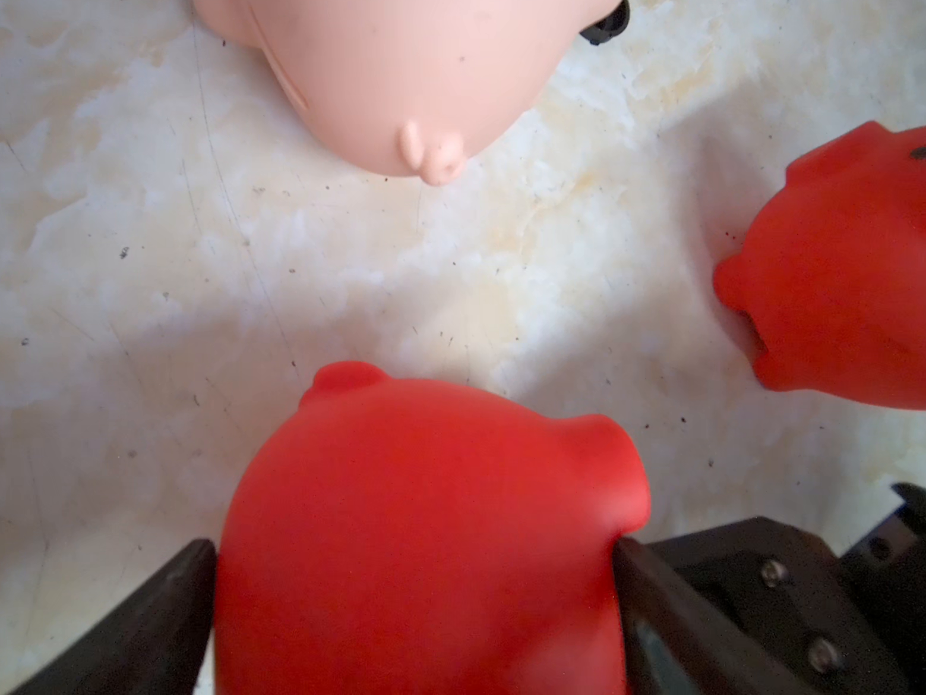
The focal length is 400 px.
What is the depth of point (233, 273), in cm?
15.5
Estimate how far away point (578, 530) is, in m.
0.082
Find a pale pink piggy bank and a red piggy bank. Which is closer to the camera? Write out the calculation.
Pale pink piggy bank: at (410, 66), depth ≈ 10.1 cm
Red piggy bank: at (429, 515), depth ≈ 7.7 cm
Comparison: 7.7 < 10.1
Closer: red piggy bank
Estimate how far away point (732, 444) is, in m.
0.218
